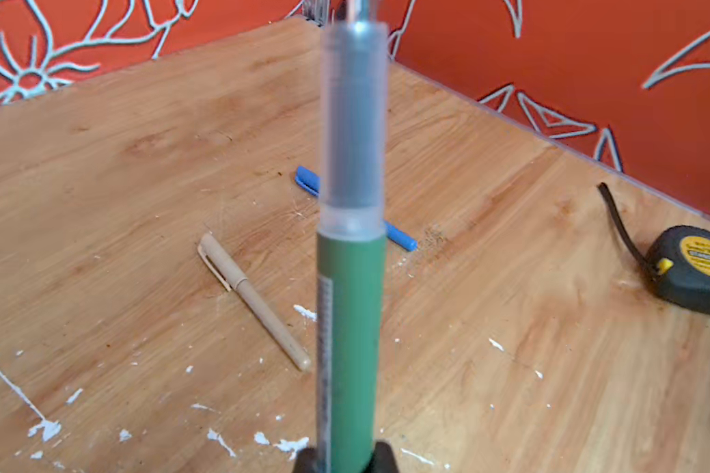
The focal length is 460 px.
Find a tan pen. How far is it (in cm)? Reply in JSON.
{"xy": [213, 255], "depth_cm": 36.6}
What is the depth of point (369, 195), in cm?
7.4
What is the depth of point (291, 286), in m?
0.364
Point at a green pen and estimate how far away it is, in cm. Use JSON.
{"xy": [355, 91], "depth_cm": 7.0}
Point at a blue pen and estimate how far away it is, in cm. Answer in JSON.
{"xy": [305, 179], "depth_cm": 44.8}
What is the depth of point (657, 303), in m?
0.384
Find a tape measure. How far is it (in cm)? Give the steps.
Pixel: (701, 276)
Endpoints: (658, 296), (690, 226)
Size in the image = √((690 - 658)² + (296 - 226)²) = 77 px
True size ≈ 6.6 cm
Depth = focal length · true size / size in the image = 460 · 6.6 / 77 = 39.4 cm
